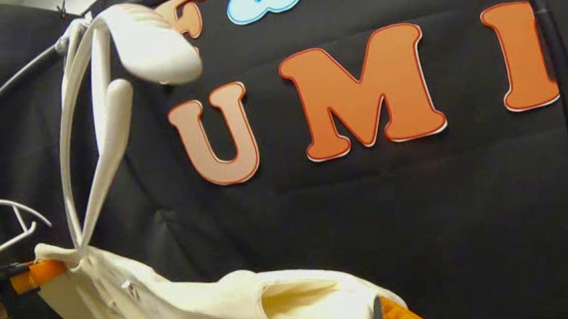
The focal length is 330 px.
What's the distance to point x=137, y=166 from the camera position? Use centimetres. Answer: 120.1 cm.
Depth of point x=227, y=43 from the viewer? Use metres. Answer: 0.883 m.
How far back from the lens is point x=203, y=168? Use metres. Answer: 1.027 m.
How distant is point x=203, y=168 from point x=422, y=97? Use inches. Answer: 27.9 in.
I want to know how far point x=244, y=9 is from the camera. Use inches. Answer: 33.5 in.
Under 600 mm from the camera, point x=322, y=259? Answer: No.
